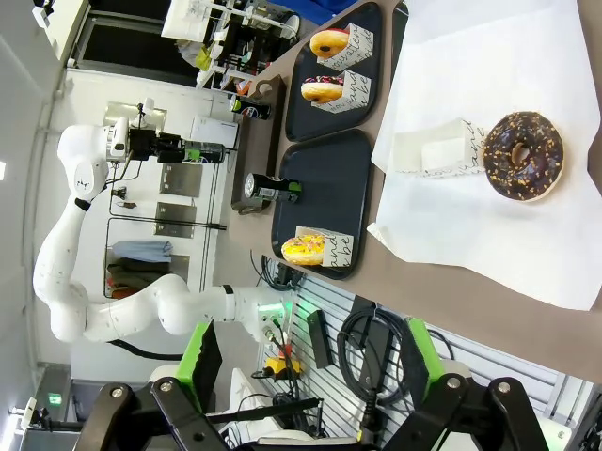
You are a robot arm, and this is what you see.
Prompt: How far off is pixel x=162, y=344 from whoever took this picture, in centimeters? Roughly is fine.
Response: It's roughly 397 cm from the lens.

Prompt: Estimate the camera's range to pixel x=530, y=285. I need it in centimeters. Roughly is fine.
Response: Pixel x=530, y=285 sits about 28 cm away.

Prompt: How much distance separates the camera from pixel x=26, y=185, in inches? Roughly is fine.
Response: The camera is 123 in from pixel x=26, y=185.

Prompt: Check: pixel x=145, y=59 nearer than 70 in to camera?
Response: no

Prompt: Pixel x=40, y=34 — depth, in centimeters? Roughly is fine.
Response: Roughly 241 cm.

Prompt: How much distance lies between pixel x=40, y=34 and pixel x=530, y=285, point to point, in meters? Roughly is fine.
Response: I get 4.32 m.

